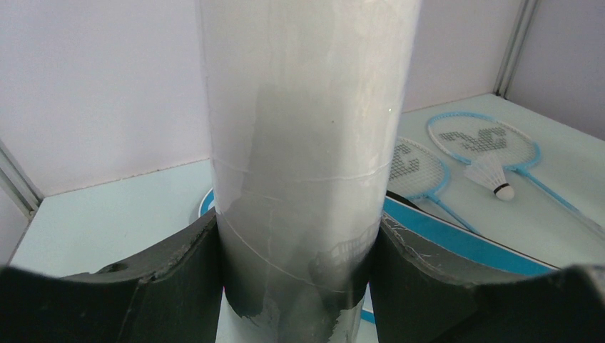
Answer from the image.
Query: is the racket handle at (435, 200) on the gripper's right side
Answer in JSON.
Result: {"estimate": true}
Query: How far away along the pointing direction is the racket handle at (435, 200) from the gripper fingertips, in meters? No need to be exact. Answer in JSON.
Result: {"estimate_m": 0.21}
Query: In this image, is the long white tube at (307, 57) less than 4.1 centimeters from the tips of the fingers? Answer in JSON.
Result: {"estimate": false}
